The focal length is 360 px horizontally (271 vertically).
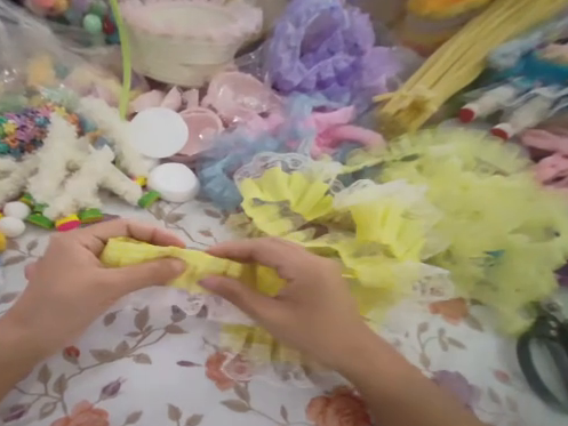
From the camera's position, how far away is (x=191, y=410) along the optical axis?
0.693ft

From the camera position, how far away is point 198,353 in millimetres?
244

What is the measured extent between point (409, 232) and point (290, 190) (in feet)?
0.34

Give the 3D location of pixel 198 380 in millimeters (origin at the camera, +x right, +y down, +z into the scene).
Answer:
(-56, 157, 229)

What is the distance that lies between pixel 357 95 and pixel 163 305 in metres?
0.33

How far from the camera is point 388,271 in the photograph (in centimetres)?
30.8

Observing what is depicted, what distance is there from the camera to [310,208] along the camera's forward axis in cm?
35.0

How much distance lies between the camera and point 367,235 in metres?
0.31

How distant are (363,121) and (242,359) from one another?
330 mm

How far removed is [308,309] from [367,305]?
0.466 feet

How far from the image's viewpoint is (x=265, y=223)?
32.1 centimetres

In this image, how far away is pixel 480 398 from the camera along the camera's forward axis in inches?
12.28

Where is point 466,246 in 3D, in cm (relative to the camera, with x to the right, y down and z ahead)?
(14.8, 4.2, 35.8)

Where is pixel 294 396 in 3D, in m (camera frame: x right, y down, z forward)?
(0.014, 0.176, 0.245)

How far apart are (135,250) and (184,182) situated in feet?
0.58

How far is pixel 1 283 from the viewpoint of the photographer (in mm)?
220

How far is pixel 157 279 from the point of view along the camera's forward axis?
0.20m
